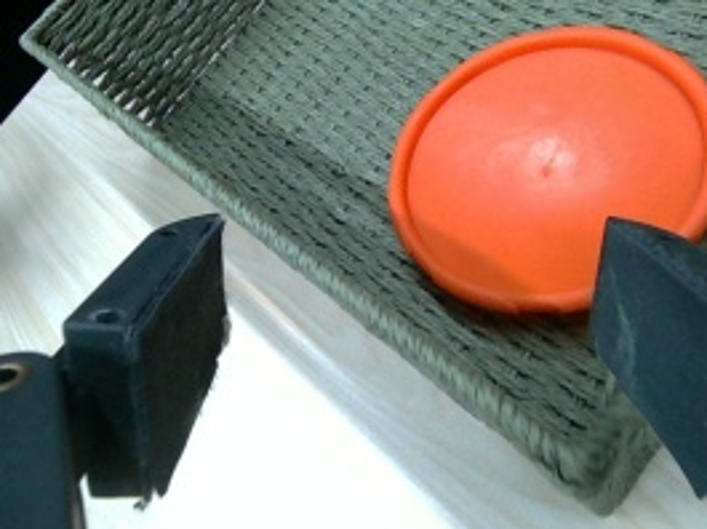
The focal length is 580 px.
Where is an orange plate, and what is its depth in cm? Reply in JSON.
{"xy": [561, 134], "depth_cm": 27.1}
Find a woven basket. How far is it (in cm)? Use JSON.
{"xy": [262, 68], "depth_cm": 41.9}
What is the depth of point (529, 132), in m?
0.280
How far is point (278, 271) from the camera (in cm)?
33.6
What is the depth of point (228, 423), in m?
0.306
